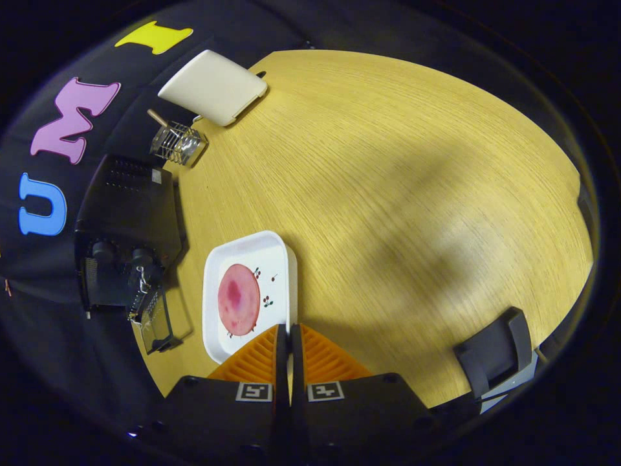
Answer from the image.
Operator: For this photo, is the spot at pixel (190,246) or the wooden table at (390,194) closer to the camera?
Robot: The wooden table at (390,194).
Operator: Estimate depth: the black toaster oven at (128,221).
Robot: 22.3 centimeters.
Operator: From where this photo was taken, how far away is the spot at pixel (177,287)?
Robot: 31.1 centimeters.
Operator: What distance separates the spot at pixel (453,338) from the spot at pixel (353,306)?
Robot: 9.2 centimeters.
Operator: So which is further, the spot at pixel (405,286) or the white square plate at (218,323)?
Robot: The white square plate at (218,323).
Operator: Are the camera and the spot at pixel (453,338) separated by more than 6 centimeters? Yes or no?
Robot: Yes.
